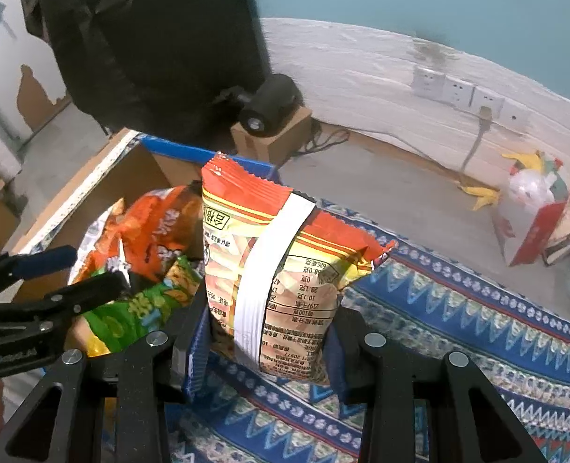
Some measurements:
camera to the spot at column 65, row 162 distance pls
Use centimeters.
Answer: Roughly 126.3 centimeters.
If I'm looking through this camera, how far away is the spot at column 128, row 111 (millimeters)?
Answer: Around 648 millimeters.
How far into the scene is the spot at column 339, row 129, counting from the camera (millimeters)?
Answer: Roughly 971 millimeters from the viewpoint.
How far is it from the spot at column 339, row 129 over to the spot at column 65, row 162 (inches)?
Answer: Around 57.9 inches, point to point.
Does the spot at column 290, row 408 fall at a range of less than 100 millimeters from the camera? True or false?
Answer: False.
